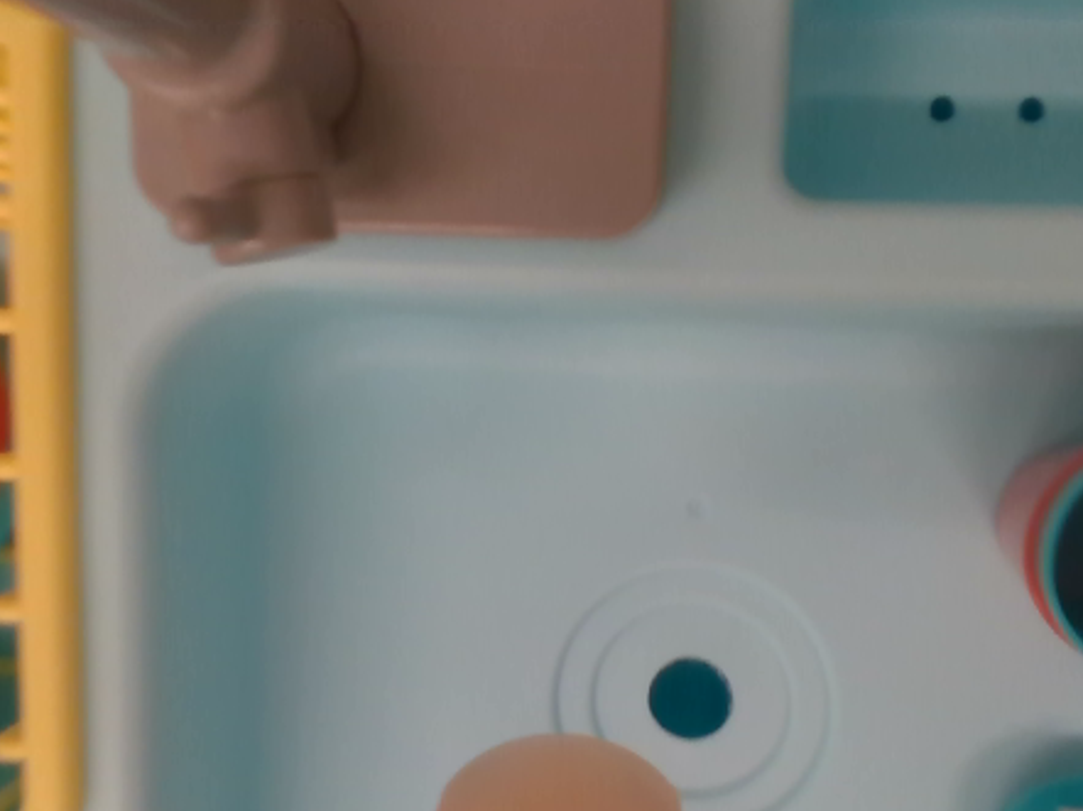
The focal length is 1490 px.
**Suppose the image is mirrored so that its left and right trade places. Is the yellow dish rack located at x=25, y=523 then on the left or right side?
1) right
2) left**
1) right

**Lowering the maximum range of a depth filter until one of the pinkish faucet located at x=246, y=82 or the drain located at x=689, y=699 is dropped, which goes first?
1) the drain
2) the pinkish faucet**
1) the drain

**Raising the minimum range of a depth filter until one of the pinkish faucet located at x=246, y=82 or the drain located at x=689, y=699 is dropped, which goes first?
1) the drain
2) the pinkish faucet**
2) the pinkish faucet

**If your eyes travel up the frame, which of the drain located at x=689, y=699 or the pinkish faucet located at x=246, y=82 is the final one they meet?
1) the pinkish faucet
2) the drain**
1) the pinkish faucet

